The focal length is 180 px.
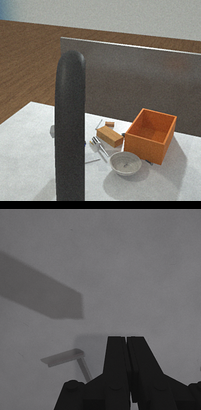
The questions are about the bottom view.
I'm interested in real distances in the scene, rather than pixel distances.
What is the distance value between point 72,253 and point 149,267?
0.050 metres

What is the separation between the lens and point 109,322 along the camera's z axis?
0.409ft

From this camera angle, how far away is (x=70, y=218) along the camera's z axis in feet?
0.348

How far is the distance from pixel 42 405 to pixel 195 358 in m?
0.127

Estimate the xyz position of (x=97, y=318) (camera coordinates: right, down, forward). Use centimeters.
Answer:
(-0.2, 0.6, 12.4)

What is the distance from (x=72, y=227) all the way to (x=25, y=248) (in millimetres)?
33

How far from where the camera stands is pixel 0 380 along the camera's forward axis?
0.469 ft

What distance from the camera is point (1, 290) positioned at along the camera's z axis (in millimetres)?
121

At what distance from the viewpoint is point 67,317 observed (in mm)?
125

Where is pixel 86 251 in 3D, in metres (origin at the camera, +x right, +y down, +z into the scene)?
(-0.009, -0.036, 0.111)

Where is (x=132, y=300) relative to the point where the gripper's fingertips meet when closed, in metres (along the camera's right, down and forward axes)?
(0.007, -0.030, 0.013)

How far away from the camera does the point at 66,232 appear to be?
0.109 meters

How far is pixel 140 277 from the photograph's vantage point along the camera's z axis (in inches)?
4.51

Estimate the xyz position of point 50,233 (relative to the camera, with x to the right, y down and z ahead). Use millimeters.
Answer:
(-30, -46, 109)

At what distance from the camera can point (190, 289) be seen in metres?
0.116

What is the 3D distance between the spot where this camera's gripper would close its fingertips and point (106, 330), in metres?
0.024

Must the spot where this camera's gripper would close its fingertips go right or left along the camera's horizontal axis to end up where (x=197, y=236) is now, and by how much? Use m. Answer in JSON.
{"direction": "right", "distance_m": 0.043}

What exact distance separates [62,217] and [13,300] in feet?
0.208

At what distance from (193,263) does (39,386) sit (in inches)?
5.67

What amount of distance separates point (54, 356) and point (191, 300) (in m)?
0.105

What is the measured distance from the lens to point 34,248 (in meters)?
0.112
